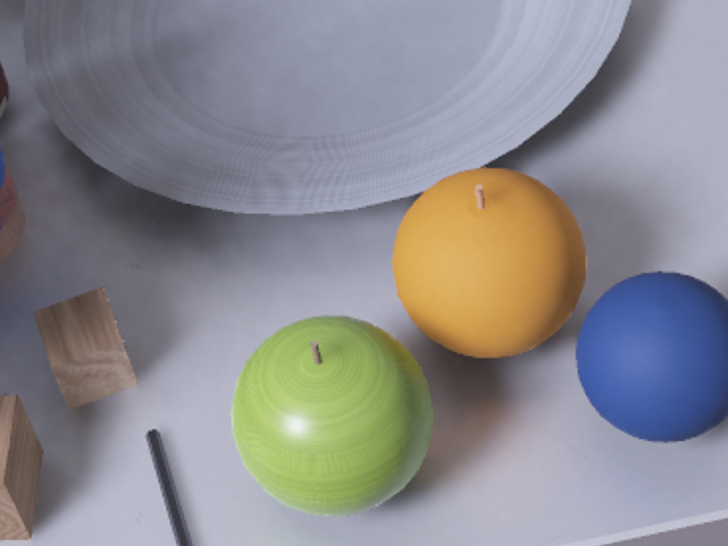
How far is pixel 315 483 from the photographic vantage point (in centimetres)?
64.5

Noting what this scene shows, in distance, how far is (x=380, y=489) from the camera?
0.65m

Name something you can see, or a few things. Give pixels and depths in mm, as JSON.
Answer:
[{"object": "ball", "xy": [663, 357], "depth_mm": 645}, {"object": "block", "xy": [86, 349], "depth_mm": 707}]

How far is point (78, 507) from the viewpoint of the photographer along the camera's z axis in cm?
69.8

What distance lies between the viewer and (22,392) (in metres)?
0.73

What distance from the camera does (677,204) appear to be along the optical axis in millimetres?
749

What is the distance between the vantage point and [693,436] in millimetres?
665

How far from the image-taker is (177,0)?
0.85m
